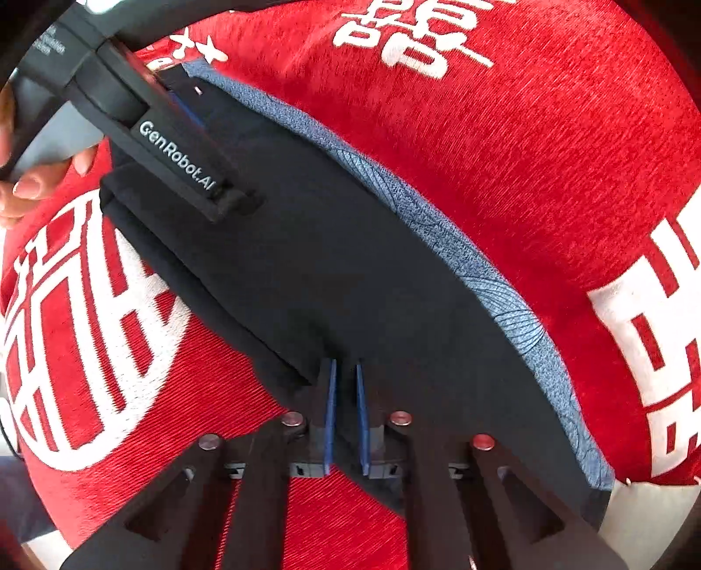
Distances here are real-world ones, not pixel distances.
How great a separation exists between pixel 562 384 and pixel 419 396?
0.105 meters

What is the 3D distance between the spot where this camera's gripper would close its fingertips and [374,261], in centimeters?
5.7

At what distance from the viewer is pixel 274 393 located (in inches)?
4.58

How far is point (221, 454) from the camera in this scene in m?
0.063

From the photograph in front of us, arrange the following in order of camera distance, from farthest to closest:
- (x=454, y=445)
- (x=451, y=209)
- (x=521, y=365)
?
(x=451, y=209)
(x=521, y=365)
(x=454, y=445)

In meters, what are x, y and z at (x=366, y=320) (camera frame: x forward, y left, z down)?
(0.128, -0.010, 0.010)

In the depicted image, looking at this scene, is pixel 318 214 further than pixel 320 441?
Yes

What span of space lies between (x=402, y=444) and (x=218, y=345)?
0.100 meters

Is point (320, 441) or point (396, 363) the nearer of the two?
point (320, 441)

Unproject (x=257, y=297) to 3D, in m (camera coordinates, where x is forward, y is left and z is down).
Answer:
(0.126, 0.042, 0.000)

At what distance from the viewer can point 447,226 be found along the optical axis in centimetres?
14.2

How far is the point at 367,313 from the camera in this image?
0.129 m

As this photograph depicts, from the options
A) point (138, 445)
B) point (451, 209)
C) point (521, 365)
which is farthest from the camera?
point (451, 209)

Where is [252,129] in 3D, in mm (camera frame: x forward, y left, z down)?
(170, 71, -130)

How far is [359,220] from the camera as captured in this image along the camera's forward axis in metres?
0.145

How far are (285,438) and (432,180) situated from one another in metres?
0.202

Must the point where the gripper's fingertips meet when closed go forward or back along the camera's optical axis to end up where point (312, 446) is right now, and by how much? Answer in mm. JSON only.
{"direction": "back", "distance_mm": 58}

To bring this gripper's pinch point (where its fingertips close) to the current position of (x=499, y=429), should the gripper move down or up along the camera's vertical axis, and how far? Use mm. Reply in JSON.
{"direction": "down", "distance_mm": 35}

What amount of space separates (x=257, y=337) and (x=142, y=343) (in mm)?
72

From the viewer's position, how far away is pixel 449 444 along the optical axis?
2.75 inches

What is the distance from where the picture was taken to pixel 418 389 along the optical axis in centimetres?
12.1

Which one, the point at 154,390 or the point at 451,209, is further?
the point at 451,209

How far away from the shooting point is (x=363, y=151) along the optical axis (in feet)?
0.738

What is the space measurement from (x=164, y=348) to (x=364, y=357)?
0.105 m

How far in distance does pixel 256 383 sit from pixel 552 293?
20.5cm

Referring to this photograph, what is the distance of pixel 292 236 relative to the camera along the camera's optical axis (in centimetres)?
13.7

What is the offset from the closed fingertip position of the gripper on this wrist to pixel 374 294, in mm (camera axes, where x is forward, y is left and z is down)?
(3, -13, -38)
